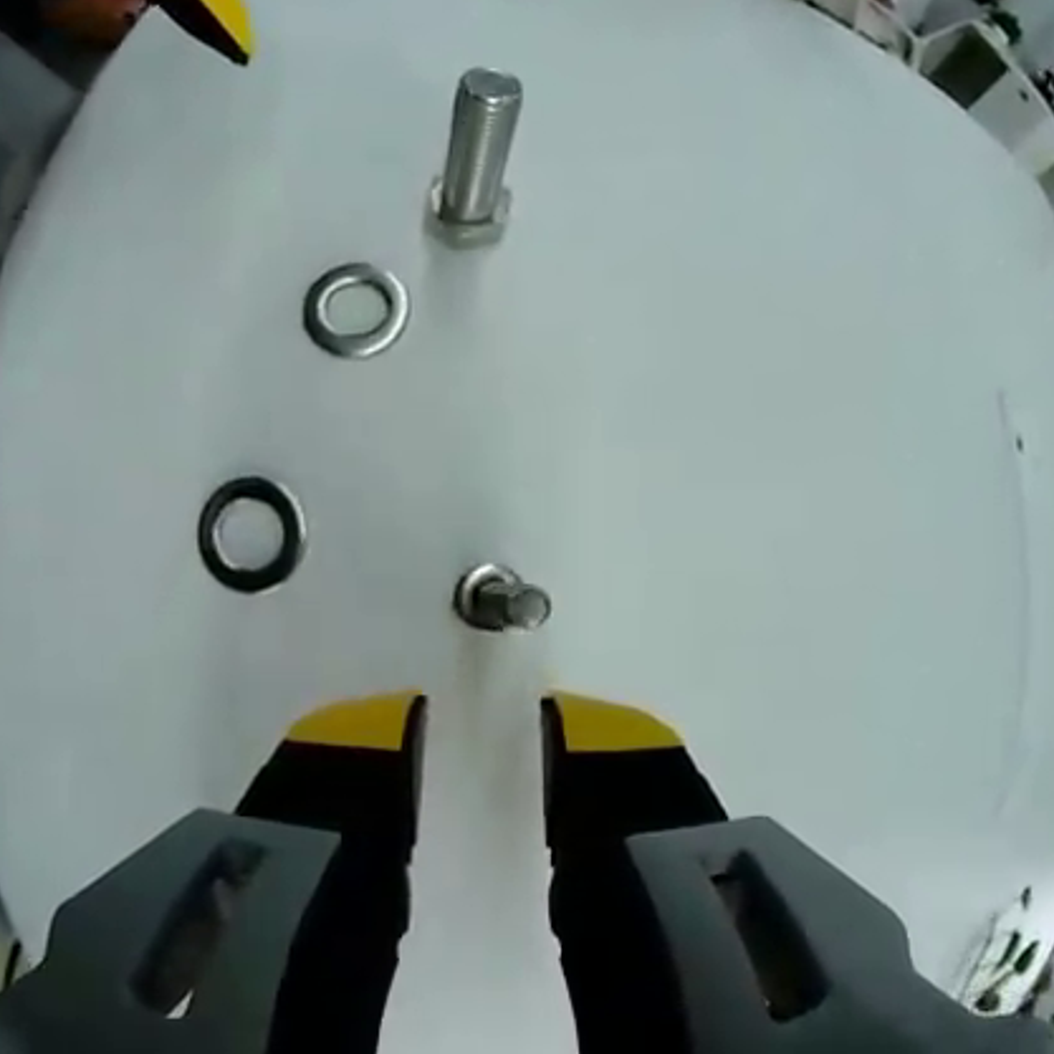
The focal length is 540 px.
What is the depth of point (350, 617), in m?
0.153
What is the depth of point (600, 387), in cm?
17.7
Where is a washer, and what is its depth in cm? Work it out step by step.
Location: (345, 345)
Opposite edges: (304, 310), (408, 310)
Size in pixels = 408 − 304 = 104 px
True size ≈ 3.5 cm
Distance from the camera = focal length × true size / size in pixels = 540 × 3.5 / 104 = 18.2 cm
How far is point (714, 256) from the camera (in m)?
0.196
